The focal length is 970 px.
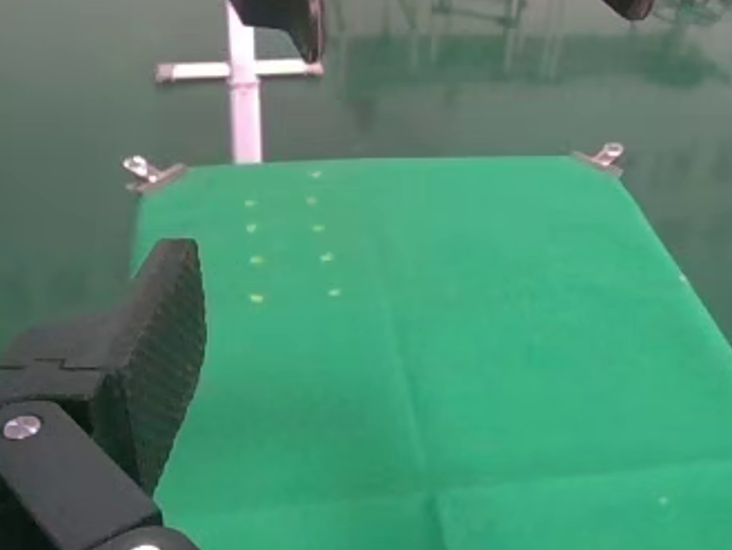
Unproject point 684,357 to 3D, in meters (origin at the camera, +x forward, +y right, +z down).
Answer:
(0.967, 0.324, 0.084)

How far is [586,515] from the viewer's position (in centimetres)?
82.1

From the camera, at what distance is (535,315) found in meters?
1.041

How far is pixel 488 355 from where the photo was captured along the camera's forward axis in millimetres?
995

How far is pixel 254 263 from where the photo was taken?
1.166 m

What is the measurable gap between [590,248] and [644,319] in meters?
0.141

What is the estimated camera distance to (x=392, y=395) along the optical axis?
3.161 feet

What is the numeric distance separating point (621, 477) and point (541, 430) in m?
0.088

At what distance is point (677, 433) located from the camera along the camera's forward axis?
2.912 feet

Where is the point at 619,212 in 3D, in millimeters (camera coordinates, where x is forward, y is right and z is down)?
(1184, 317, -78)

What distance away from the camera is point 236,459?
0.912 m

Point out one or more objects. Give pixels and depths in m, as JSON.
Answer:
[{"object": "table", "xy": [466, 361], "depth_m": 0.994}]

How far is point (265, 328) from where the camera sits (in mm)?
1064

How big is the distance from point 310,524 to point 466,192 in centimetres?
55.0

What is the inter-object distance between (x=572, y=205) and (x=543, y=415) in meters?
0.371
